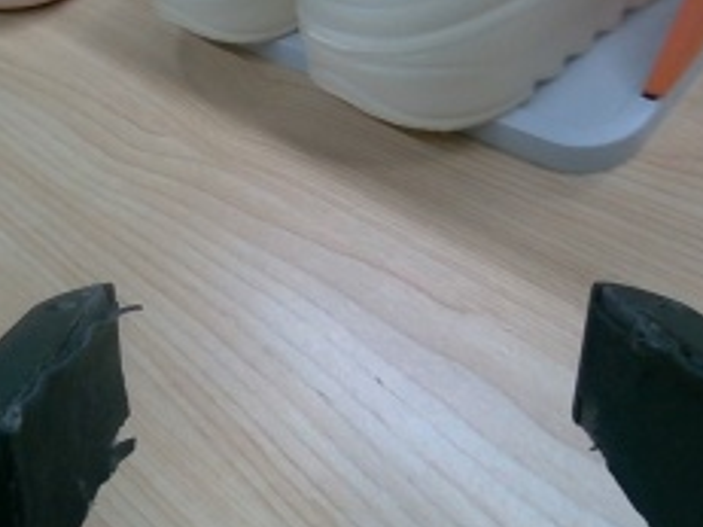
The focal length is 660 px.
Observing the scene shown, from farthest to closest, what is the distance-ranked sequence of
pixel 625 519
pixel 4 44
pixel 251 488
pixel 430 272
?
pixel 4 44, pixel 430 272, pixel 251 488, pixel 625 519

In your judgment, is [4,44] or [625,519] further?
[4,44]

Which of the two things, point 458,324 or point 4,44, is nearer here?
point 458,324

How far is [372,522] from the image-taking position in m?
0.17

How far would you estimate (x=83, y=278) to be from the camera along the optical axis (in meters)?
0.25

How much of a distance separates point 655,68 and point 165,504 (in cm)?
20.4

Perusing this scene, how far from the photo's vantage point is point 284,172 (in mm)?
257

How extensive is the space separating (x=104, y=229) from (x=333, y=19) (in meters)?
0.12

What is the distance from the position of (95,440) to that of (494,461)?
0.12 m

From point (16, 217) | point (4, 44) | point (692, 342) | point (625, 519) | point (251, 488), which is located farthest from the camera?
point (4, 44)

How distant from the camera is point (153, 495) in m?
0.19

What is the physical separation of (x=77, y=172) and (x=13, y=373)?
0.23m

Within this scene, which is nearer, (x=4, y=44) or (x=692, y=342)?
(x=692, y=342)

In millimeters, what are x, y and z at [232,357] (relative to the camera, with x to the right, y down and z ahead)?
(-39, 31, 213)

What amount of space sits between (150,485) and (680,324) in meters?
0.16

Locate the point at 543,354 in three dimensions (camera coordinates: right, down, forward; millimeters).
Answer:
(55, 26, 194)

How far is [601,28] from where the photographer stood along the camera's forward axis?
0.24 meters

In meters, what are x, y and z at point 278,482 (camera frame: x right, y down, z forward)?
(-0.021, 0.063, 0.186)

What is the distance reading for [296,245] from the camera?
0.23m

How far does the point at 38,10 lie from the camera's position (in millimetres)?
372

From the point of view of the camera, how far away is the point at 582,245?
0.698ft

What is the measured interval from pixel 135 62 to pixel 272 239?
14.4cm

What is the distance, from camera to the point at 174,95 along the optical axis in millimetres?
299
